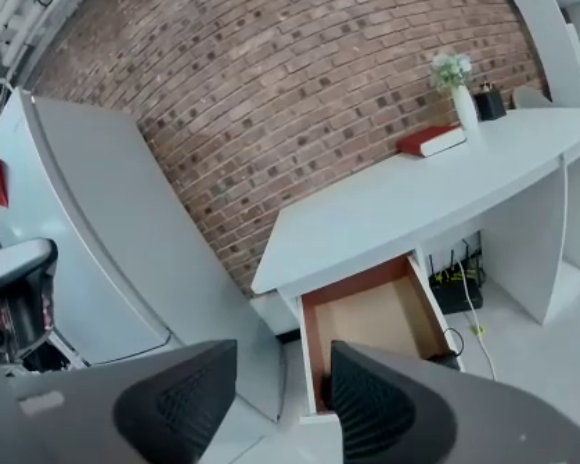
Q: The long white desk at (x=447, y=186) from the spot at (x=116, y=313), distance?
1) 21.0 inches 2) 33.8 inches 3) 54.3 inches 4) 13.0 inches
A: 2) 33.8 inches
Q: How far is the long white desk at (x=447, y=186) from where the picture was taken?
1) 15.5 inches 2) 32.9 inches 3) 7.3 inches
A: 1) 15.5 inches
Q: Which has the larger distance to the camera, the spot at (x=116, y=313) or the spot at (x=404, y=154)?
1) the spot at (x=116, y=313) 2) the spot at (x=404, y=154)
A: 2) the spot at (x=404, y=154)
Q: what's the gap in depth from the spot at (x=320, y=292) to the spot at (x=294, y=402)
1) 15.8 inches 2) 10.2 inches
A: 2) 10.2 inches
Q: Which of these is closer to the viewer: the spot at (x=205, y=176) or the spot at (x=403, y=157)?
1) the spot at (x=205, y=176) 2) the spot at (x=403, y=157)
A: 2) the spot at (x=403, y=157)
